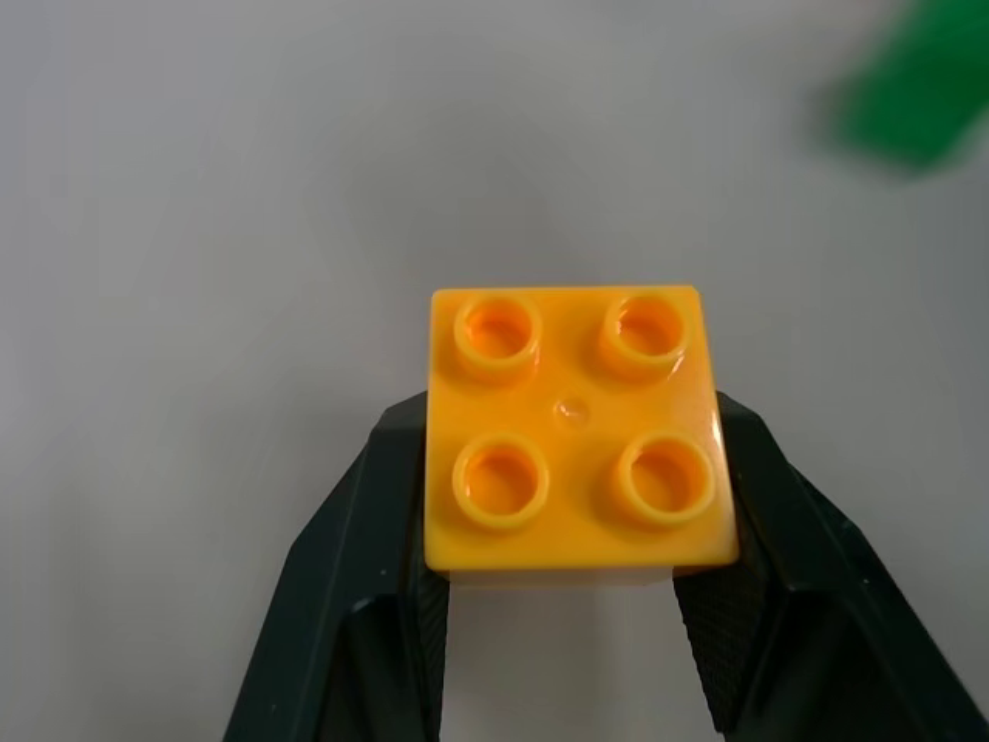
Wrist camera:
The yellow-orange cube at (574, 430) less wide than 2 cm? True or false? false
